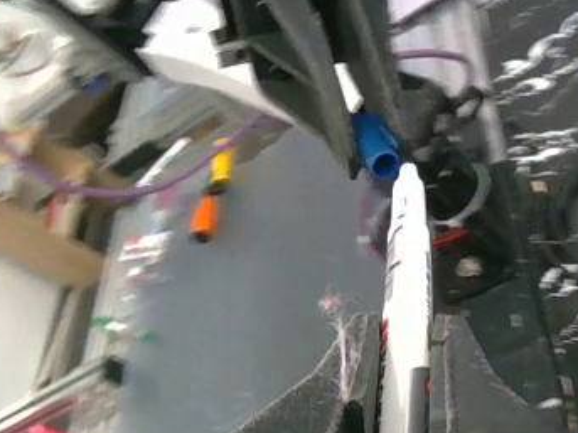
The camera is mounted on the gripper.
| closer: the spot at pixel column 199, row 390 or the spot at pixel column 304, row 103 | the spot at pixel column 304, row 103 |
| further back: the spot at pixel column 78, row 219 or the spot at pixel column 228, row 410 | the spot at pixel column 78, row 219 |
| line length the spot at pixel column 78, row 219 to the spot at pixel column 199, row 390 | 223 cm |
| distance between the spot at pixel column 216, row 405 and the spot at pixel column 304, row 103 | 49 cm |
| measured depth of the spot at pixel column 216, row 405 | 73 cm |
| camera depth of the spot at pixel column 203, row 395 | 76 cm |
